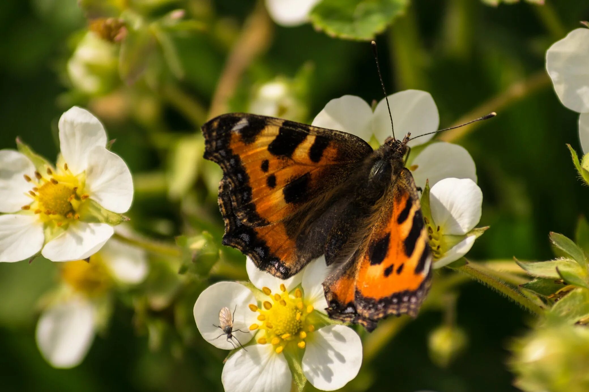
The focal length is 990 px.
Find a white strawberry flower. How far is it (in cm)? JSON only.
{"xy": [404, 123], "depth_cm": 15.8}
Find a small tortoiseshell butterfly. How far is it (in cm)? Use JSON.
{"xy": [324, 211], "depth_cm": 15.9}
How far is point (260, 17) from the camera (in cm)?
20.8
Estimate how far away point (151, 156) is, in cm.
21.4
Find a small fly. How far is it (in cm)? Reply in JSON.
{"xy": [228, 325], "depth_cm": 14.7}
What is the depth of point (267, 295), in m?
0.154
